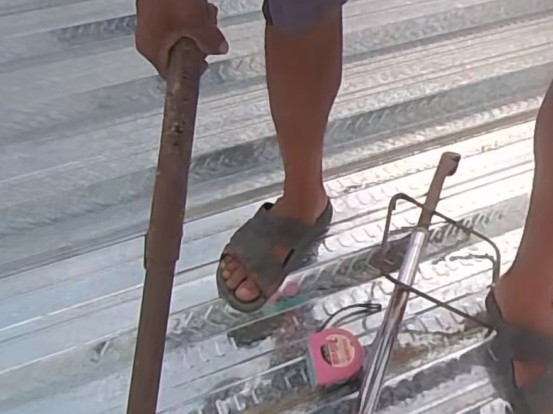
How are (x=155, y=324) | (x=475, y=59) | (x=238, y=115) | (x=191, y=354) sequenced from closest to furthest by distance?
(x=155, y=324) < (x=191, y=354) < (x=238, y=115) < (x=475, y=59)

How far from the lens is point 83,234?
91.2cm

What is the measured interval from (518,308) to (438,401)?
16.9cm

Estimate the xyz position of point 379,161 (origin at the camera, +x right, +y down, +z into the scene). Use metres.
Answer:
(0.220, -0.097, 1.067)

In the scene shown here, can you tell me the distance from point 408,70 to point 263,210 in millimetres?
625

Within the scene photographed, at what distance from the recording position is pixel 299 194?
776mm

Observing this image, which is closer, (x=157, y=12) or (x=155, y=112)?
(x=157, y=12)

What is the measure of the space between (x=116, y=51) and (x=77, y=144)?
333 millimetres

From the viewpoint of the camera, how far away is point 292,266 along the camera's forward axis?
32.03 inches

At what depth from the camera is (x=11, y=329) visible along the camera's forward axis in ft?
2.557

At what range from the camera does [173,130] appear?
0.476m

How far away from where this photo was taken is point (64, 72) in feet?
4.098

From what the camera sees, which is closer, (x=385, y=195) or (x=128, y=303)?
(x=128, y=303)

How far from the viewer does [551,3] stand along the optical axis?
1.512m

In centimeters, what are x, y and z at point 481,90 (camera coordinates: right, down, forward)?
(48.9, -27.8, 119.8)

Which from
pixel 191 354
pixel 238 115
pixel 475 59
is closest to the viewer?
pixel 191 354

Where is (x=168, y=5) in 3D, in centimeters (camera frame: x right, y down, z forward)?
(-10.2, -19.0, 47.1)

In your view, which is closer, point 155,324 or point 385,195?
point 155,324

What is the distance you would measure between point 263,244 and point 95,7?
1.114m

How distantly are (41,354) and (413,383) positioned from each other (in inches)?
21.80

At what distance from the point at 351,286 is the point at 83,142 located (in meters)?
0.665

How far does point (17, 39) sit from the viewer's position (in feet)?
4.450

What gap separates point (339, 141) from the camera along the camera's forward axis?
109.6 cm
